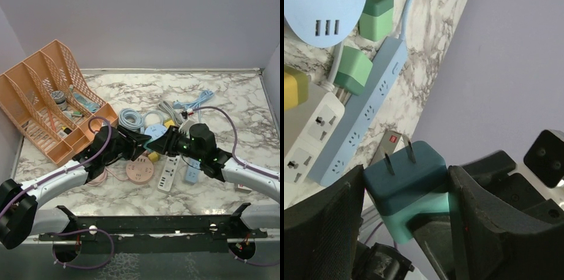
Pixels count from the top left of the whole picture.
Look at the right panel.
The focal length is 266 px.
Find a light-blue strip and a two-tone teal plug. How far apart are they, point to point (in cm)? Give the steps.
Light-blue strip: pixel (365, 108), depth ≈ 35.2 cm
Two-tone teal plug: pixel (401, 182), depth ≈ 12.8 cm
Gap in the image plane ≈ 8.6 cm
Depth gap = 35.2 - 12.8 = 22.4 cm
Distance = sqrt(gap in the image plane^2 + depth gap^2) = sqrt(8.6^2 + 22.4^2) = 24.0 cm
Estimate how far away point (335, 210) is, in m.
0.091
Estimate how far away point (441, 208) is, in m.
0.147
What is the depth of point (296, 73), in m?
0.204
